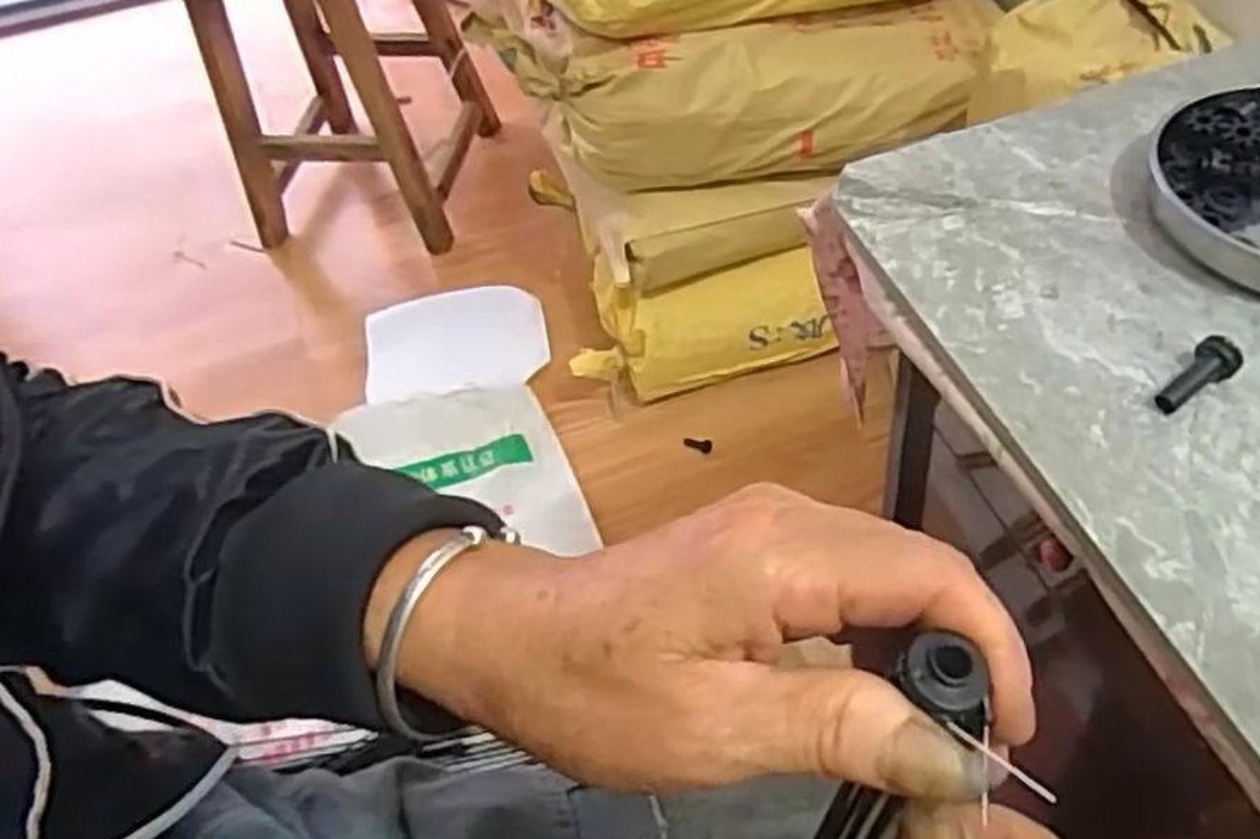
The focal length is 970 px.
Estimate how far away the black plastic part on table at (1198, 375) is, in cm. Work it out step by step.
Opposite edges: (1152, 402), (1237, 345)
Actual span ≈ 4.1 cm
Span in the image = √((1237 - 1152)² + (402 - 345)²) = 102 px
Depth = focal length × actual span / span in the image = 970 × 4.1 / 102 = 39.0 cm
